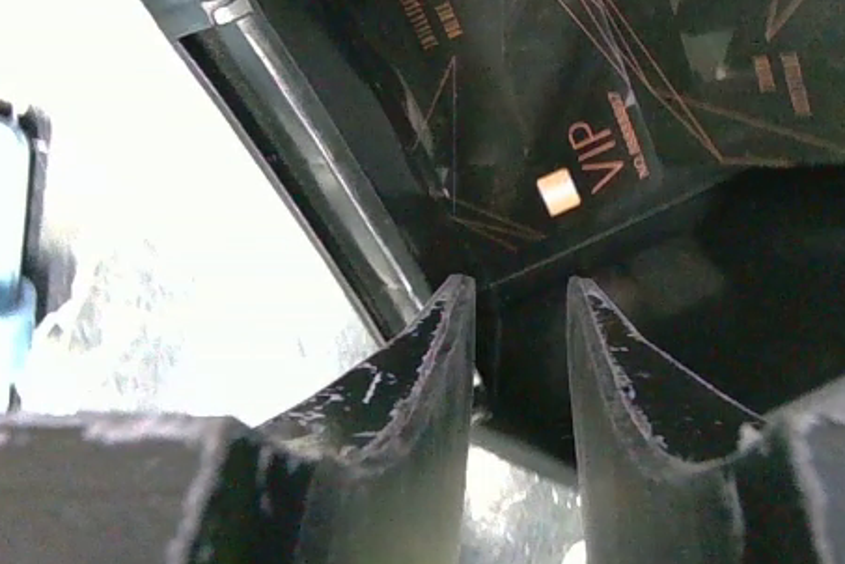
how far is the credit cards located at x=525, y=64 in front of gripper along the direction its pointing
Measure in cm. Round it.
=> 5 centimetres
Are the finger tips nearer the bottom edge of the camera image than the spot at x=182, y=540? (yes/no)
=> No
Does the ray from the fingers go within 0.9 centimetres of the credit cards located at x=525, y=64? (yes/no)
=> No
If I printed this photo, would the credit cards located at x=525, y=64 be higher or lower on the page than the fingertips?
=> Higher
